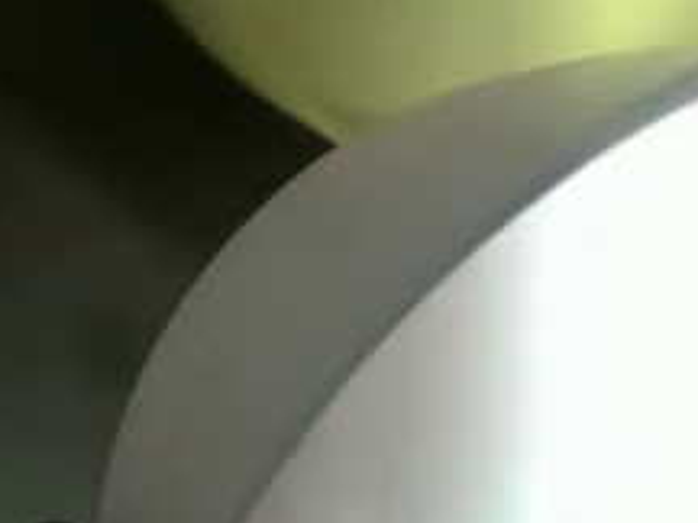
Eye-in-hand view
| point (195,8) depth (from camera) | 0.278 m |
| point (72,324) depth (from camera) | 0.258 m |
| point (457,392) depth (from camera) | 0.133 m |
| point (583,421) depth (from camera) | 0.140 m |
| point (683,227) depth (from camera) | 0.130 m |
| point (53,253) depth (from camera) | 0.258 m |
